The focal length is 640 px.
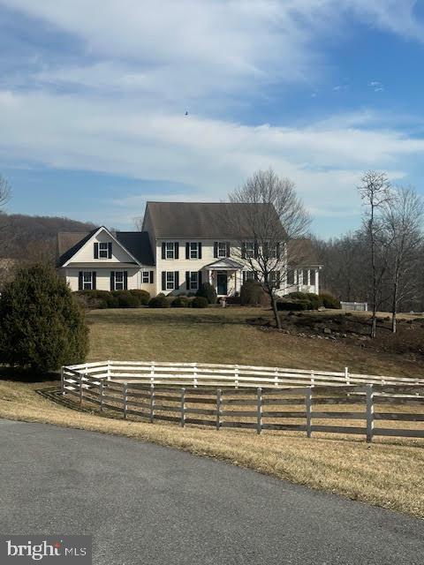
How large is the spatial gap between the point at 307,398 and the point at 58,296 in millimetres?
16138

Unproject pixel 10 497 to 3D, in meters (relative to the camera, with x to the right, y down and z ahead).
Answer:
(-2.42, 2.58, 7.63)

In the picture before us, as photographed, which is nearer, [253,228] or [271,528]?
[271,528]

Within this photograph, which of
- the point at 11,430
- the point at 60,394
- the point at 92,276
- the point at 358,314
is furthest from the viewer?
the point at 92,276

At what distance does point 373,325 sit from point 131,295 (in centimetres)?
2032

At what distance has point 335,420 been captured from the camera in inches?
804

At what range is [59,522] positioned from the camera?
653 cm

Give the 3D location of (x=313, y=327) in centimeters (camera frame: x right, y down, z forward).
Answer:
(691, 305, 4341)

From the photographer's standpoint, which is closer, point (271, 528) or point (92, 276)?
point (271, 528)

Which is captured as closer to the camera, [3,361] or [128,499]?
[128,499]

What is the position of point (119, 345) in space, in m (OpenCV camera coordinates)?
(-5.34, 3.65, 36.78)

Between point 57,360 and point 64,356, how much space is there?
1.03ft

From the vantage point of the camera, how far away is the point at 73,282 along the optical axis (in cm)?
5600

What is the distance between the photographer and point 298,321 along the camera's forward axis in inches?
1756

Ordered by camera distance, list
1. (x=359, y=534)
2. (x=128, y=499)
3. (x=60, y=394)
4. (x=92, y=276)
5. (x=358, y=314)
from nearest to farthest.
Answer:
(x=359, y=534), (x=128, y=499), (x=60, y=394), (x=358, y=314), (x=92, y=276)

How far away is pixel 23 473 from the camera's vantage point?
30.1ft

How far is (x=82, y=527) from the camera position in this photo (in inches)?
251

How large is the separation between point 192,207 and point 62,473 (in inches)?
2176

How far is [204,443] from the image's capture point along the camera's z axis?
486 inches

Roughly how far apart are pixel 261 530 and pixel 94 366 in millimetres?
22390

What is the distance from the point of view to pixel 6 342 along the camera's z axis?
1061 inches

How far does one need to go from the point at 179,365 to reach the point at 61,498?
21.2 metres

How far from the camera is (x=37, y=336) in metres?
26.8
